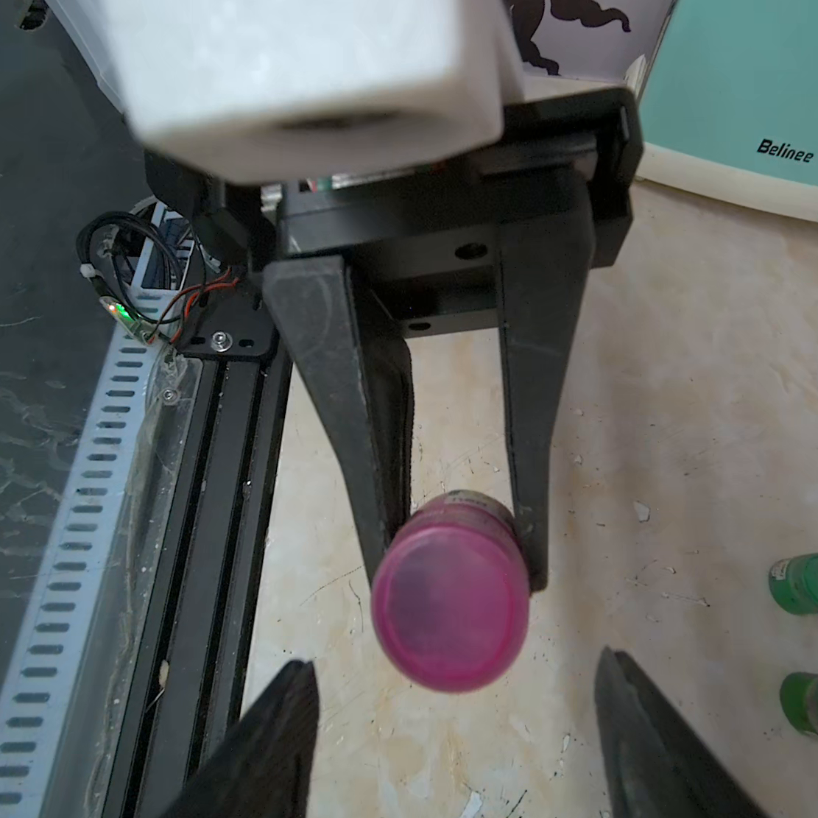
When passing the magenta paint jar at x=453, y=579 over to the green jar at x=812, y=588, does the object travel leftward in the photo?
no
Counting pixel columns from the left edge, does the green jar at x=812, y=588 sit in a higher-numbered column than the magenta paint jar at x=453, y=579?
yes
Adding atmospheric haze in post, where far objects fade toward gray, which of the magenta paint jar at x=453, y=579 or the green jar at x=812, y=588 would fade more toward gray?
the green jar
